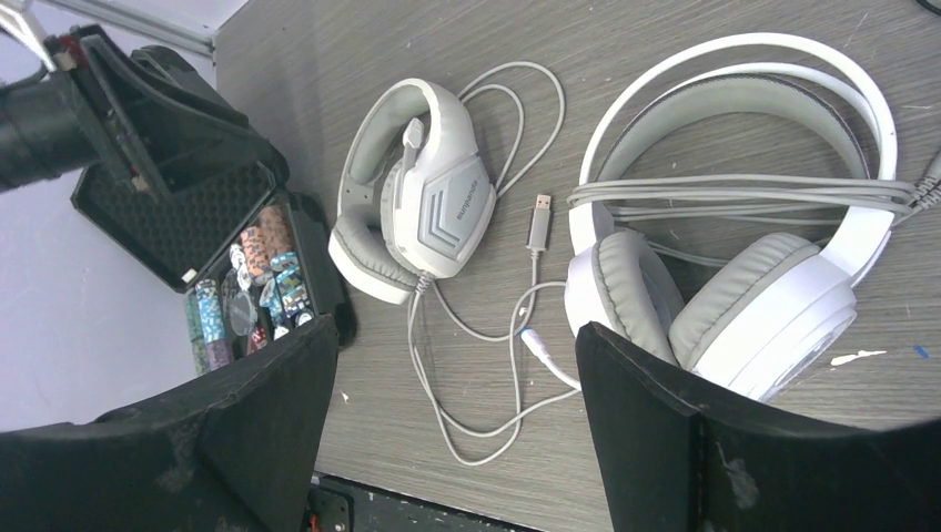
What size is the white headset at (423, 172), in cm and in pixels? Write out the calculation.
Real size ≈ 19.7 cm
Opposite edges: (373, 296), (455, 97)
Apparent size = √((455 - 373)² + (296 - 97)²) = 215 px
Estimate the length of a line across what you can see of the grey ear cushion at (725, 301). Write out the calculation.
Real size ≈ 8.6 cm
Opposite edges: (673, 349), (797, 236)
Apparent size = √((797 - 673)² + (349 - 236)²) = 168 px
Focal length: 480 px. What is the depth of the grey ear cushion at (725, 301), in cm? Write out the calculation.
Depth = focal length × real size / apparent size = 480 × 8.6 / 168 = 24.6 cm
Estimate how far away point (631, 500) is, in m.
0.101
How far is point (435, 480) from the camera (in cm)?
49.4
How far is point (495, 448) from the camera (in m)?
0.447
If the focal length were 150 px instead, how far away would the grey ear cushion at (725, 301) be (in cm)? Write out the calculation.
Depth = focal length × real size / apparent size = 150 × 8.6 / 168 = 7.7 cm
